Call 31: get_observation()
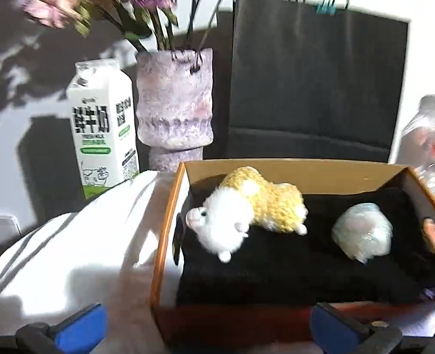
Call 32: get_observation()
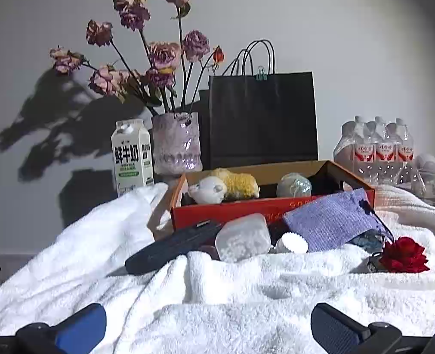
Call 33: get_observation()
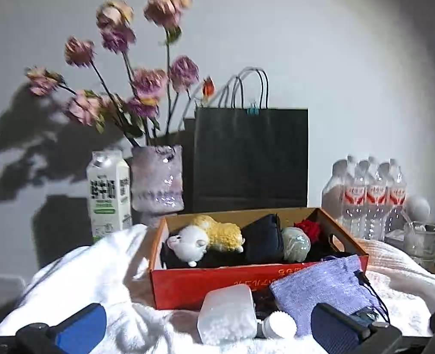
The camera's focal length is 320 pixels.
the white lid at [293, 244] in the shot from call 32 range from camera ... 39.2 centimeters
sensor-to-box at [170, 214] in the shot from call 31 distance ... 33.1 centimeters
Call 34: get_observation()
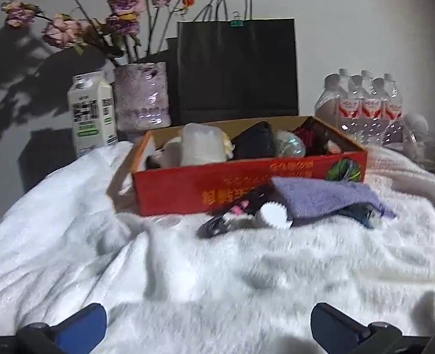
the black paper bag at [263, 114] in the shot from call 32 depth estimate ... 75.9 centimeters
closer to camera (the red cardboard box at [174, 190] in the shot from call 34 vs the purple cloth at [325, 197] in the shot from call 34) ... the purple cloth
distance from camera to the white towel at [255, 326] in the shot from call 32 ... 25.8 centimeters
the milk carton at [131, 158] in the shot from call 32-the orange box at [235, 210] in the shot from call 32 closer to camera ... the orange box
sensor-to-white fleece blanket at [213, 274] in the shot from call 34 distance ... 28.3 centimeters
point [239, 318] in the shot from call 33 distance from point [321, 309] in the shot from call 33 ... 23.8 centimeters
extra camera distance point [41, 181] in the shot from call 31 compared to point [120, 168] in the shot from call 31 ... 24.1 centimeters
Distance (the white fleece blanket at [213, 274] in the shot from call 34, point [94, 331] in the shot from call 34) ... 17.5 centimeters
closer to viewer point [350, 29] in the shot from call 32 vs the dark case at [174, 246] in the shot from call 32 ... the dark case at [174, 246] in the shot from call 32
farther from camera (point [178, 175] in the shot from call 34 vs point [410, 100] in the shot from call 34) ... point [410, 100] in the shot from call 34
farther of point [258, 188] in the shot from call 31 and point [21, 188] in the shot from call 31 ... point [21, 188] in the shot from call 31
